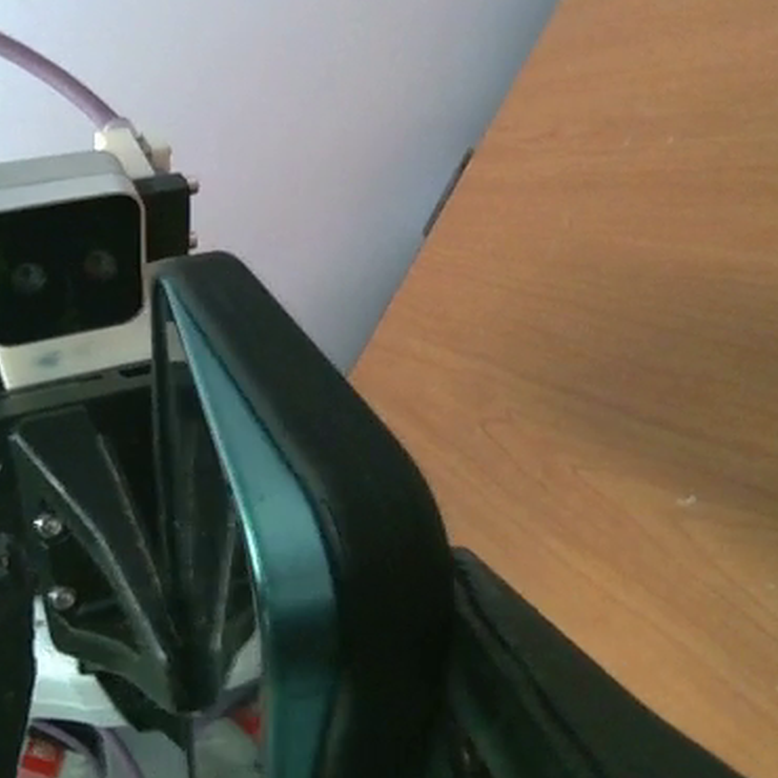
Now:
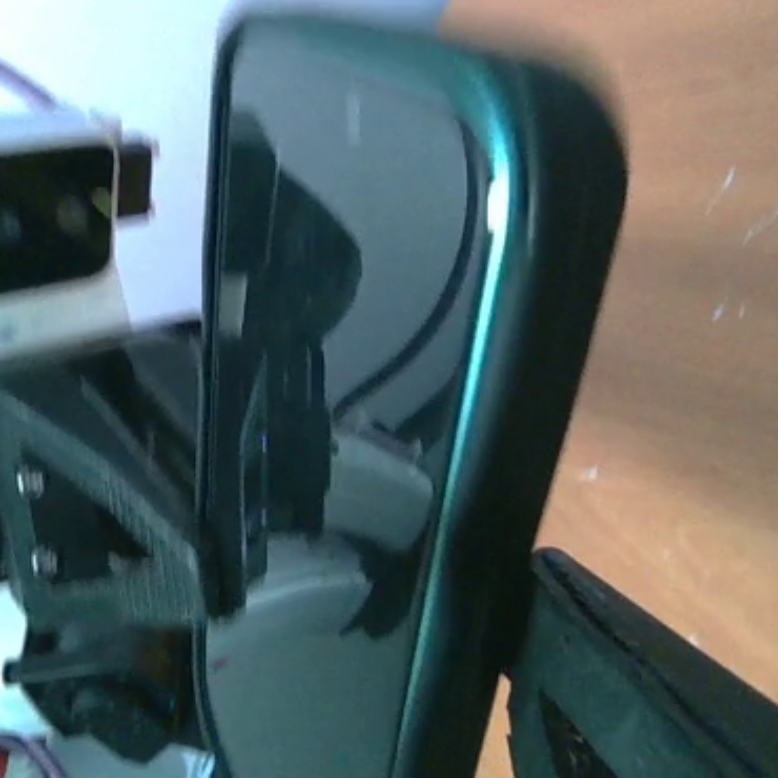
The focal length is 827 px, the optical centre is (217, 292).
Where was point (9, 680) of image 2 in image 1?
[83, 671]
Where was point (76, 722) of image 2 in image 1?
[147, 717]
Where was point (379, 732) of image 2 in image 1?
on the gripper
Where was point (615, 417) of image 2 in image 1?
[716, 442]
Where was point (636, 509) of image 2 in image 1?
[737, 537]
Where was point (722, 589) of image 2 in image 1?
out of view
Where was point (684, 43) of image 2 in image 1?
out of view
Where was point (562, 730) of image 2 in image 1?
on the gripper
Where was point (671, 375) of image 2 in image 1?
out of view
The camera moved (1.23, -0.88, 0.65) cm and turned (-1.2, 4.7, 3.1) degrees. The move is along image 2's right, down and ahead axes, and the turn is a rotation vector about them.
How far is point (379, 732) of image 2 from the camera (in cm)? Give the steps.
In image 1: it moves with the camera, so can't triangulate
Depth ≈ 10.2 cm
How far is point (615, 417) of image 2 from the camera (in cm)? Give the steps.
In image 1: (716, 442)
Lens distortion: small
Without the rotation = (716, 442) rotated by (1.2, -4.7, -3.1) degrees = (633, 394)
Shift in y = 394 − 417 = -23 px
Pixels from centre = 394 − 292 = 102 px
Depth = (focal length × move down − pixels from centre × move ahead) / shift = (827 × (-0.88) − 102 × 0.65) / (-23) = (-727.76 − 66.3) / (-23) = -794.06 / (-23) = 34.5 cm
